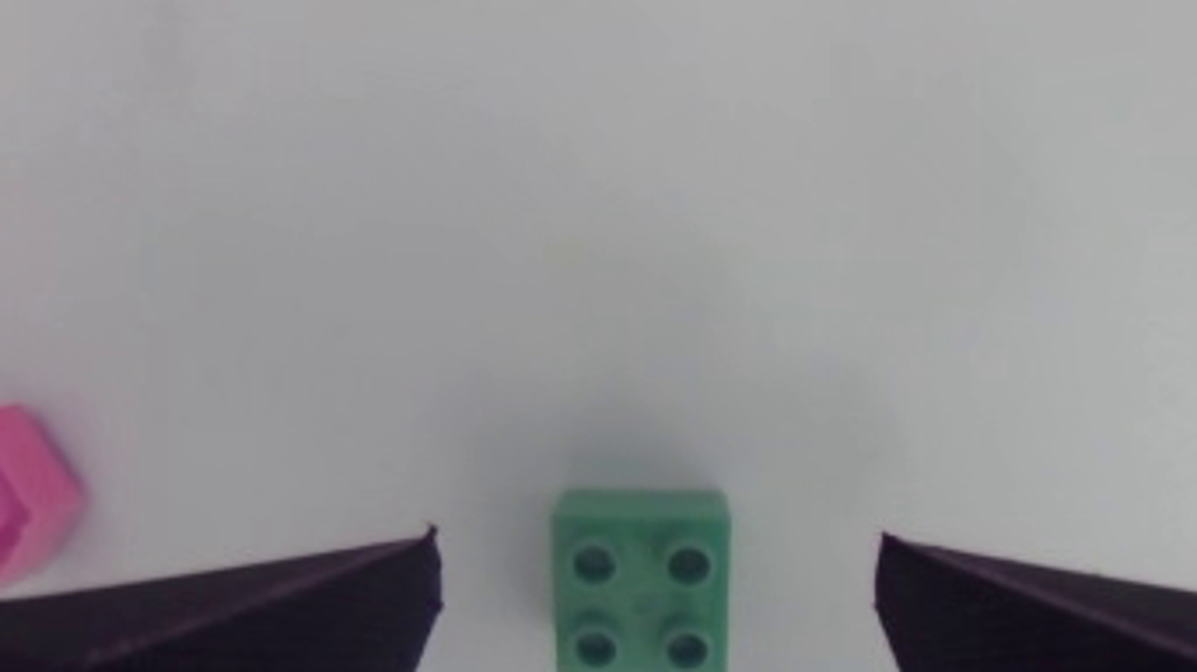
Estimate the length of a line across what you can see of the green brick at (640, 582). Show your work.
Real size ≈ 3.1 cm
Opposite edges: (551, 582), (726, 582)
Apparent size = 726 - 551 = 175 px
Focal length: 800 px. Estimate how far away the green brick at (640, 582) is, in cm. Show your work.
Distance = focal length × real size / apparent size = 800 × 3.1 / 175 = 14.2 cm
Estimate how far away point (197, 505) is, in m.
0.153
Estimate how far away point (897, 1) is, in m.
0.145
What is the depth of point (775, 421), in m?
0.152
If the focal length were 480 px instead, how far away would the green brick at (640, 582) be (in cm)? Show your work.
Distance = focal length × real size / apparent size = 480 × 3.1 / 175 = 8.5 cm
